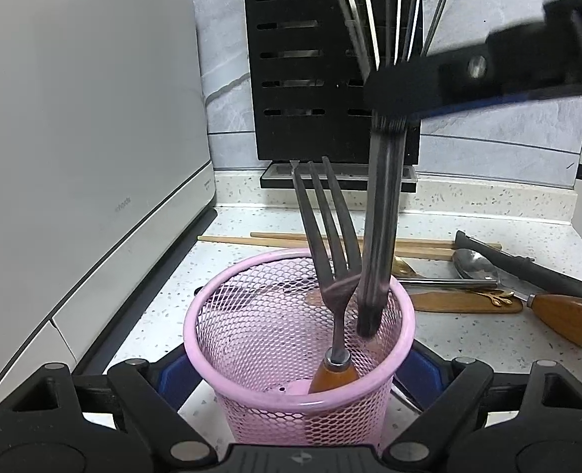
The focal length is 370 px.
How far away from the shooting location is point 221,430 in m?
0.195

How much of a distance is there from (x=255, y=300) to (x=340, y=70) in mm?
244

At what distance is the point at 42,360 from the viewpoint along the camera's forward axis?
0.594 ft

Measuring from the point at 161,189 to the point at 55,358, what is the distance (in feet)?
0.582

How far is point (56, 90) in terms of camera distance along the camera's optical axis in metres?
0.182

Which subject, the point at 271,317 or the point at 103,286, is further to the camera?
the point at 103,286

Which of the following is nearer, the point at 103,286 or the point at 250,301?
the point at 250,301

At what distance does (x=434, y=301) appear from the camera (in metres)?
0.278

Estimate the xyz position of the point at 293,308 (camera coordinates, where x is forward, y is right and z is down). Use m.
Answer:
(0.173, 0.001, 0.033)

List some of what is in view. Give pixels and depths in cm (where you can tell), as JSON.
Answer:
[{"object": "shiny metal spoon", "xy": [474, 264], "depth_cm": 29.3}, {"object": "wooden handle", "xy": [334, 376]}, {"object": "large white appliance", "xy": [48, 144], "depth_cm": 18.3}, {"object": "white speckled table", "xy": [524, 364], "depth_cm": 21.3}, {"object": "pink mesh cup", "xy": [299, 320]}, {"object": "black slotted knife block", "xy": [299, 59], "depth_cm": 32.0}]

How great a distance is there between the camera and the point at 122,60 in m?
0.243

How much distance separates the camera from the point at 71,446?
54 mm

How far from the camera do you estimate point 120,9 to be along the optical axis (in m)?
0.226

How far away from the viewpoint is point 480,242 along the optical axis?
318 mm

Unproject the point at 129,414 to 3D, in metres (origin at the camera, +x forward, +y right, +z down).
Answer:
(0.070, -0.036, 0.038)

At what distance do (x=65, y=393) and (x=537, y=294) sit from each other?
308 mm

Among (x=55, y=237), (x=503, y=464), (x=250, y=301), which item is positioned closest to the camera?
(x=503, y=464)

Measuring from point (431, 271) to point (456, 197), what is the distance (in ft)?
0.411
